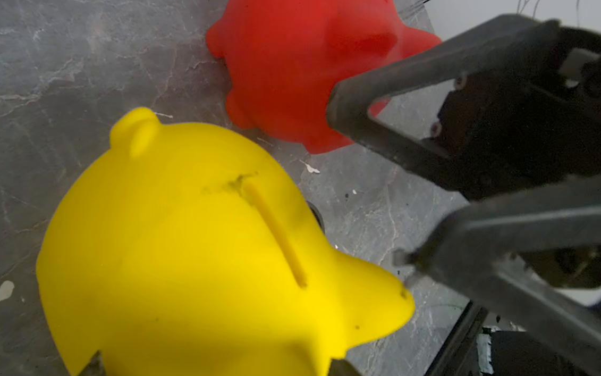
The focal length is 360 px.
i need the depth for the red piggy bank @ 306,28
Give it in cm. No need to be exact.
About 18 cm
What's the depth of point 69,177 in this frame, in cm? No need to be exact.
About 15 cm
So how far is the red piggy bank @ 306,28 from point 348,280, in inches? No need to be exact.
About 5 in
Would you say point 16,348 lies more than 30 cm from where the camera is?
Nope
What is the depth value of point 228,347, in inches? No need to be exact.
About 4 in
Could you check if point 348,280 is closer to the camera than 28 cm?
Yep
